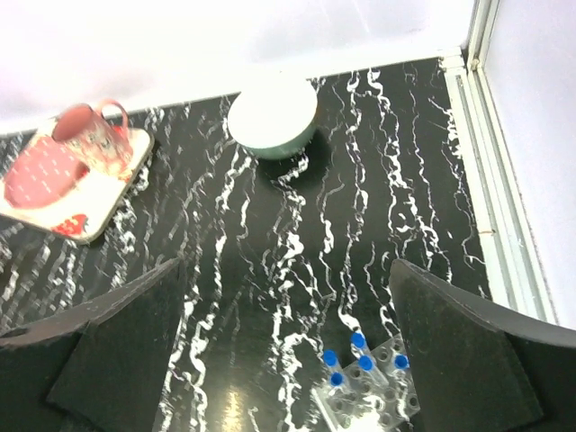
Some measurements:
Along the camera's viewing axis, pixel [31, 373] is 60 mm out.
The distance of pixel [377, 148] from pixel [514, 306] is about 300 mm.
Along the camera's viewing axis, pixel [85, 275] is 623 mm out.
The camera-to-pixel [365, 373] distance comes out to 416 mm.
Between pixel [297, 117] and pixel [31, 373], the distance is 560 mm.
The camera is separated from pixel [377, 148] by 579 mm.
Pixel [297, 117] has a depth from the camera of 583 mm.
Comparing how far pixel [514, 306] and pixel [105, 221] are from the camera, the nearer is pixel [514, 306].
